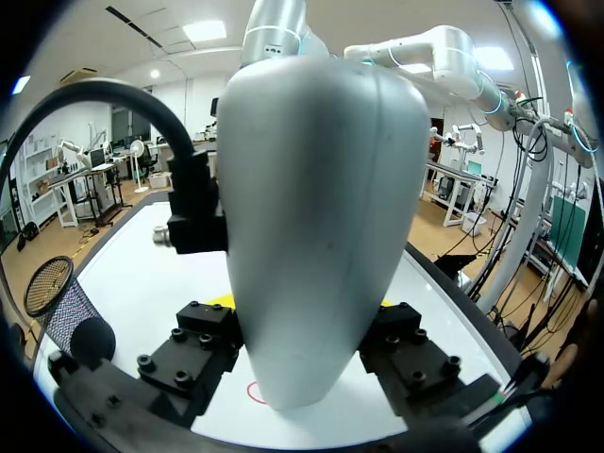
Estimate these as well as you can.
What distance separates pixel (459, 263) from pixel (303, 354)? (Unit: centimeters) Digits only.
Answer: 117.0
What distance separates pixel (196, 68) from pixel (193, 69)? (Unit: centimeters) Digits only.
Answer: 7.8
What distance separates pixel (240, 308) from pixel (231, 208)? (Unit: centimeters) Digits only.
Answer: 4.1
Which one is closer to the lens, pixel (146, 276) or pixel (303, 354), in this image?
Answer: pixel (303, 354)
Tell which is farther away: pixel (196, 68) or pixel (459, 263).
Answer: pixel (196, 68)
